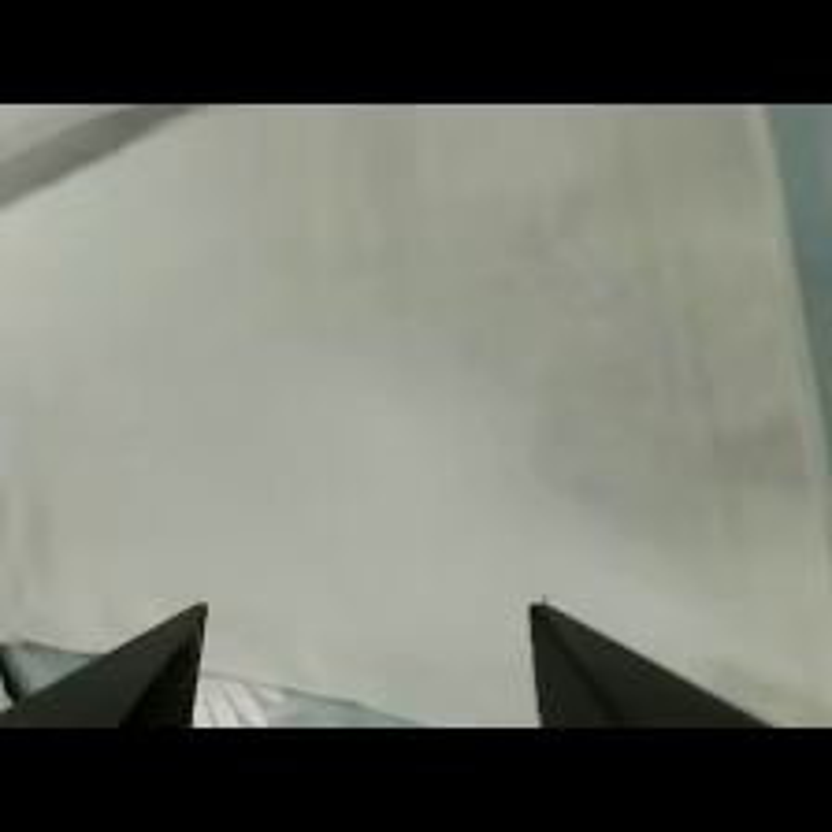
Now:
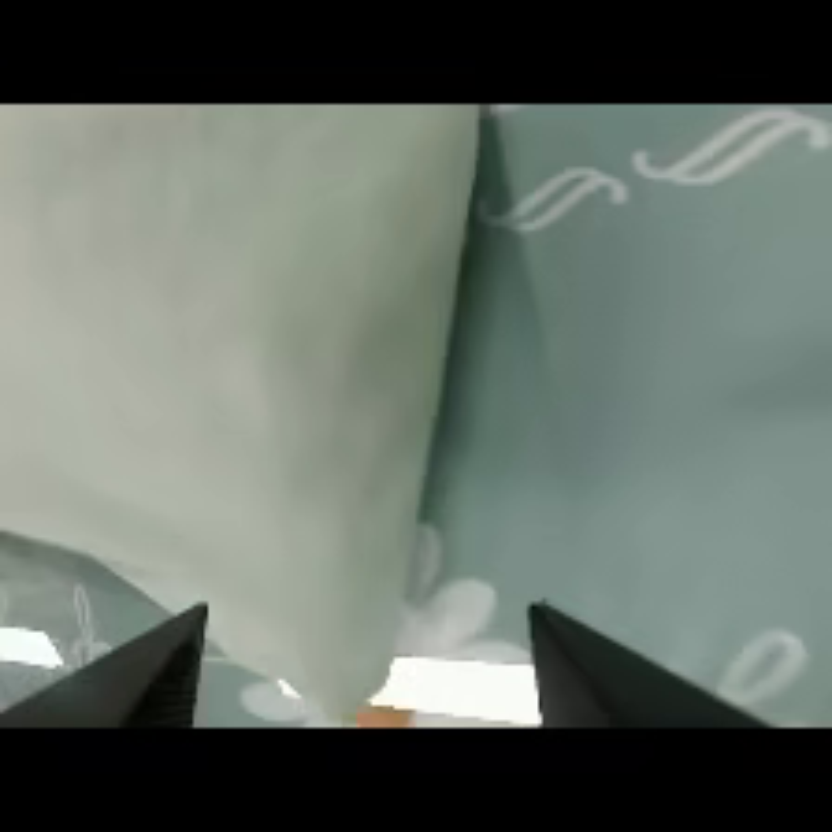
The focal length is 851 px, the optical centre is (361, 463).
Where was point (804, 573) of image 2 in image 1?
[383, 489]
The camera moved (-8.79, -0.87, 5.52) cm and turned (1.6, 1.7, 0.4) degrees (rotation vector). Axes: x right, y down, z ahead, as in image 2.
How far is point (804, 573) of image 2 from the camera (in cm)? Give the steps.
Match in image 1: (383, 489)
Lens distortion: small
Corrected for the turn = (383, 489) rotated by (-1.6, -1.7, -0.4) degrees = (358, 513)
Parallax in x = 358 − 804 = -446 px
Pixels from centre = 358 − 361 = -3 px
Depth = (focal length × move right − pixels from centre × move ahead) / parallax = (851 × (-8.79) − (-3) × 5.52) / (-446) = (-7480.29 − (-16.56)) / (-446) = -7463.73 / (-446) = 16.7 cm
